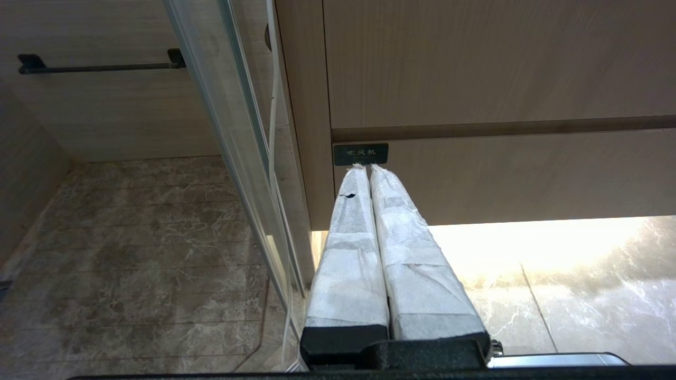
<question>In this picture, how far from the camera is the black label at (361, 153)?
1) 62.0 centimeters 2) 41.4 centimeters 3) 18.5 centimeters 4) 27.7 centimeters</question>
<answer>1)</answer>
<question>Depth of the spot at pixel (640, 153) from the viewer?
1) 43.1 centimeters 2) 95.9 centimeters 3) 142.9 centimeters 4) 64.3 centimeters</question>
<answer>4)</answer>
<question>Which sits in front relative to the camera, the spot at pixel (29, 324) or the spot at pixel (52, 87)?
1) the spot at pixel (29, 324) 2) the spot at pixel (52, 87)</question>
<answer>1)</answer>
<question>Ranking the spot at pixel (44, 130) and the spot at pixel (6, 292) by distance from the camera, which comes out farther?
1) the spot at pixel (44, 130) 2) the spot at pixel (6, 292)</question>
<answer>1)</answer>
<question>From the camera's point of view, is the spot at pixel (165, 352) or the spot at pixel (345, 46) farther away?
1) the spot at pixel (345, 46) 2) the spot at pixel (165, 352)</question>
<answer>2)</answer>
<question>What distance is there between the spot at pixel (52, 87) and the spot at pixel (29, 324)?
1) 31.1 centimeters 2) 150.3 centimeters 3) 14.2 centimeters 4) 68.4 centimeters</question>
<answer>4)</answer>
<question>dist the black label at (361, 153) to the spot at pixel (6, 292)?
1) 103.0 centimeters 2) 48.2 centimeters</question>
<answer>1)</answer>
